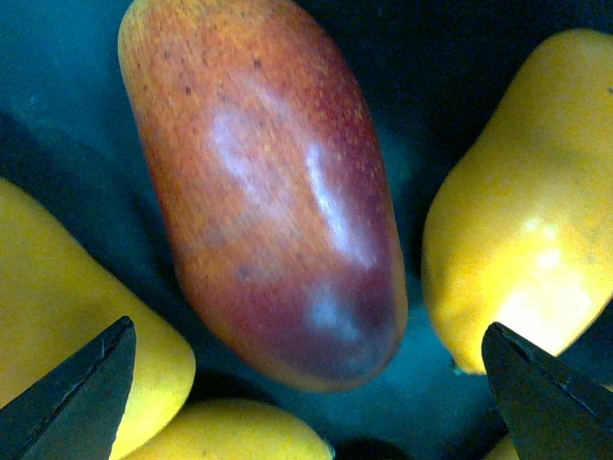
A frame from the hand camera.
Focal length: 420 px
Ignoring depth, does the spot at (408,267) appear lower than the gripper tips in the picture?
no
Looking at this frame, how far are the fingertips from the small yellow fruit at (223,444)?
0.052 m
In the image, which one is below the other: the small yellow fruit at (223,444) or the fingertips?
the small yellow fruit at (223,444)
